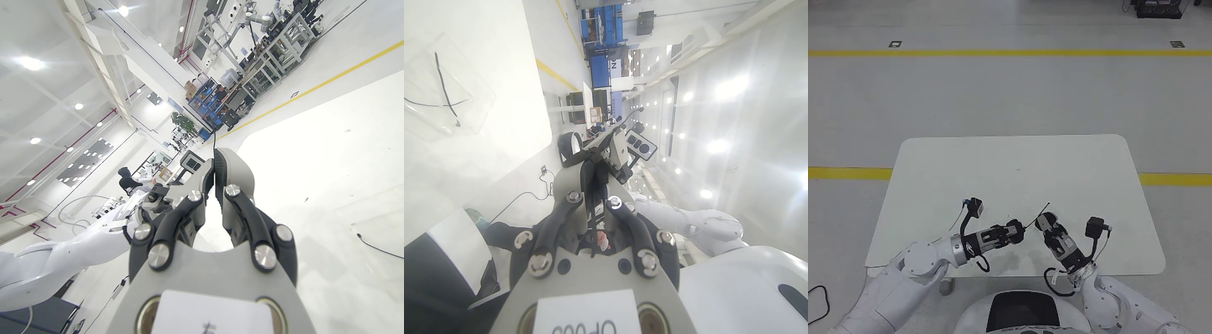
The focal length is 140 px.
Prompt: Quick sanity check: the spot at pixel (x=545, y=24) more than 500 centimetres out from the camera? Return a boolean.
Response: false

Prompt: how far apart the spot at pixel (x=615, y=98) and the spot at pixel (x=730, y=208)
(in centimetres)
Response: 521

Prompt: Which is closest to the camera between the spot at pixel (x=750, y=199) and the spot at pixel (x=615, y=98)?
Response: spot at pixel (x=750, y=199)

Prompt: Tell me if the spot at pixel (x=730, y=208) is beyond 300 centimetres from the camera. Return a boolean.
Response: true

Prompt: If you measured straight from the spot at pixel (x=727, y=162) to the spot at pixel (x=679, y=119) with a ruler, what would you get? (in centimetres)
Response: 228

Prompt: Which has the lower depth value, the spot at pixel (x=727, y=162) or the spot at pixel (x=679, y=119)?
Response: spot at pixel (x=727, y=162)

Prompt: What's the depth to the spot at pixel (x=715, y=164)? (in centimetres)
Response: 391

